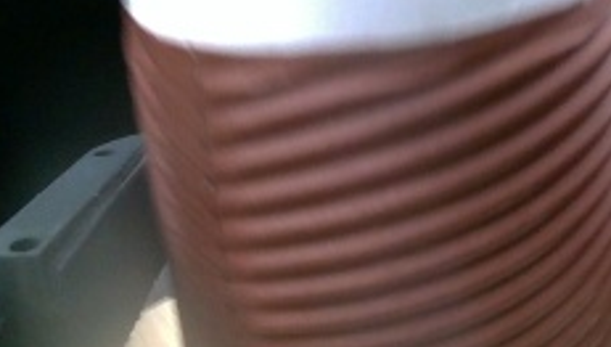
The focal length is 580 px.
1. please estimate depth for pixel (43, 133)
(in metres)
1.218
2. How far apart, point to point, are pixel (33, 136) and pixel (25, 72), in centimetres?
13.5
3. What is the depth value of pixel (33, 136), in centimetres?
120.8
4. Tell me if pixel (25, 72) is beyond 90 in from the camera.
no
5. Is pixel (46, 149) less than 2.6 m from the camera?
yes
